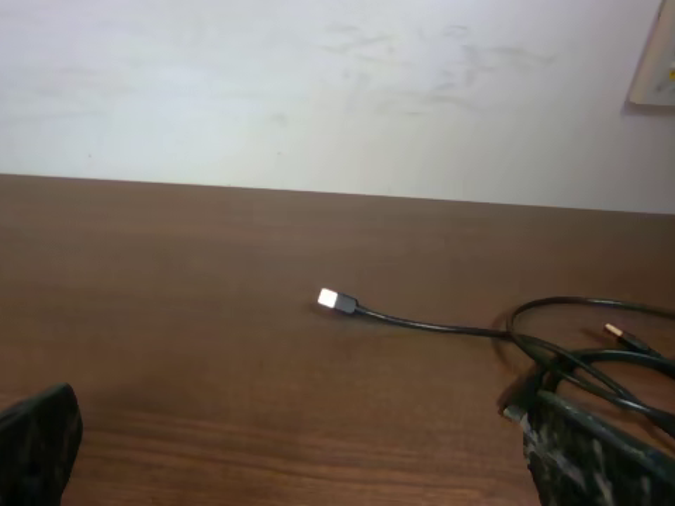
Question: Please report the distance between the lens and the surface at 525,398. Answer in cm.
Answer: ~32.5 centimetres

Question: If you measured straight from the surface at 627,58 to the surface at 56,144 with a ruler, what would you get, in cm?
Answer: ~71.8 centimetres

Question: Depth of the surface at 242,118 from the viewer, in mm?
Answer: ~576 millimetres

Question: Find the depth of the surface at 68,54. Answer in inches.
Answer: ~21.2 inches

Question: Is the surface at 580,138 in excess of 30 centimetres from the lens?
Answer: yes

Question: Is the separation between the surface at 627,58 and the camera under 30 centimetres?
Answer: no

